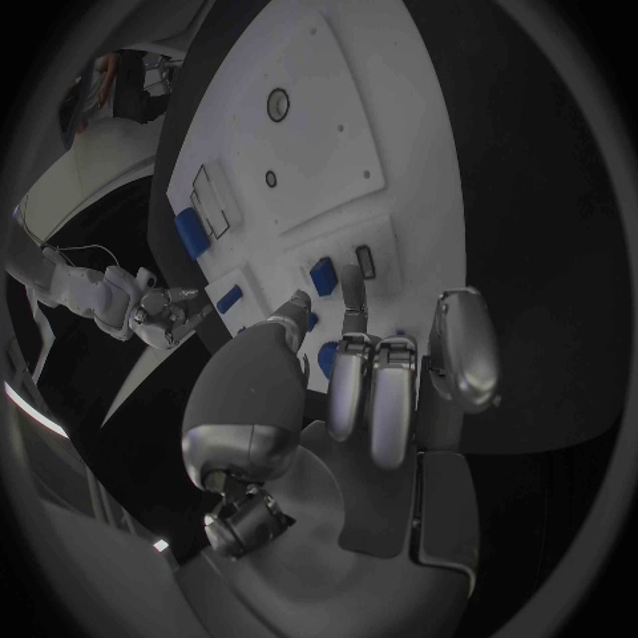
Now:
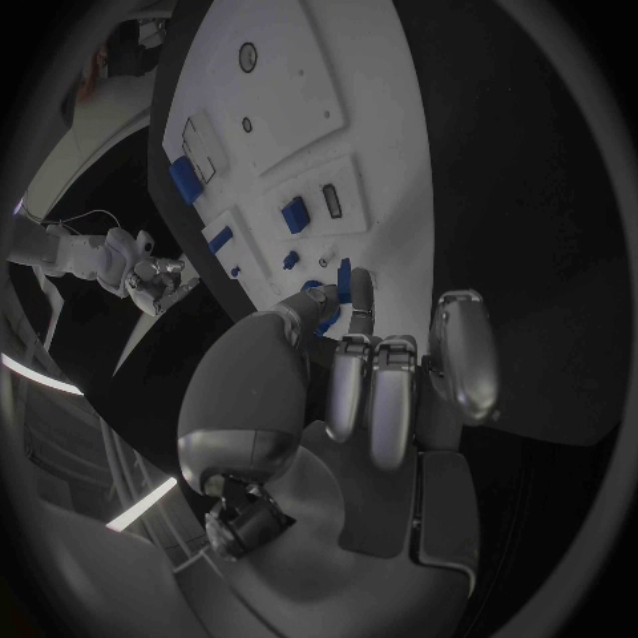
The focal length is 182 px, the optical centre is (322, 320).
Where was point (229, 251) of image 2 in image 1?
[236, 312]
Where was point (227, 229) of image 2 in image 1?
[237, 288]
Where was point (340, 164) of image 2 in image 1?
[378, 225]
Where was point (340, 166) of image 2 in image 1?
[378, 228]
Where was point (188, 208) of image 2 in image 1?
[191, 263]
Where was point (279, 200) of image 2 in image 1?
[303, 260]
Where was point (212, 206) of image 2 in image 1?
[218, 263]
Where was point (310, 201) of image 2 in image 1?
[339, 262]
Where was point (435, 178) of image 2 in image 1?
[467, 237]
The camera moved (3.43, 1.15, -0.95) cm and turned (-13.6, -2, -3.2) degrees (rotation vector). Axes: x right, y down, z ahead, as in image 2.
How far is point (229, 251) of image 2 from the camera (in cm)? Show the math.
Match in image 1: (236, 312)
Lens distortion: too large to triangulate
Depth ≈ 28.8 cm
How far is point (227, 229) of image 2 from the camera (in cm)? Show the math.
Match in image 1: (237, 288)
Lens distortion: too large to triangulate
Depth ≈ 23.5 cm
